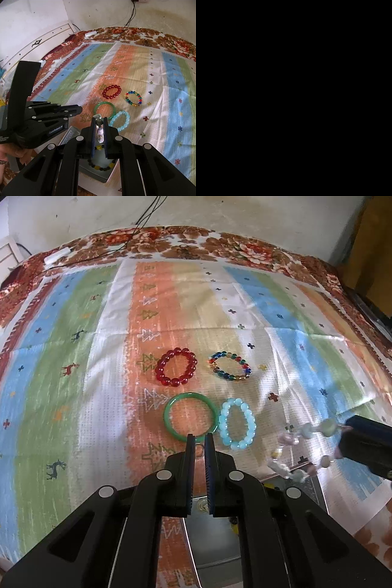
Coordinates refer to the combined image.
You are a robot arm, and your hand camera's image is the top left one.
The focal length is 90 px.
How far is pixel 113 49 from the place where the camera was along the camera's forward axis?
596 mm

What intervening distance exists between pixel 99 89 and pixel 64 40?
101.5cm

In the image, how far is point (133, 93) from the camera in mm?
336

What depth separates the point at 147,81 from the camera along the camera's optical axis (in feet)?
1.166

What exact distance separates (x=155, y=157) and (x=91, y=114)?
0.909 feet

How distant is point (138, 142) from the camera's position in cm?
22.2

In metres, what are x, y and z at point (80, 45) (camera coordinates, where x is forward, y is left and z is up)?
(0.786, 0.174, 0.511)

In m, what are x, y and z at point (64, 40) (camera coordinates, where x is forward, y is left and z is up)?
(0.961, 0.431, 0.721)

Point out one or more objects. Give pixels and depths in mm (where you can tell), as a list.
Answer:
- pale bead bracelet [99, 133]
- tin [111, 170]: 184 mm

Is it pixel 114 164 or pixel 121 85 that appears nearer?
pixel 114 164

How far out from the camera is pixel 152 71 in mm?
392

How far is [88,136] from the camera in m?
0.081

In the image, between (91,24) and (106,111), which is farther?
(91,24)

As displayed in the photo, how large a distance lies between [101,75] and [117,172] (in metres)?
0.393

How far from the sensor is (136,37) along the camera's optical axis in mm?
678

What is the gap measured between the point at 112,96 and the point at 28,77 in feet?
0.978

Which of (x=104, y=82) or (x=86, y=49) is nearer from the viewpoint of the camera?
(x=104, y=82)

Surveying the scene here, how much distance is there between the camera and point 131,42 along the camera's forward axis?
2.119ft
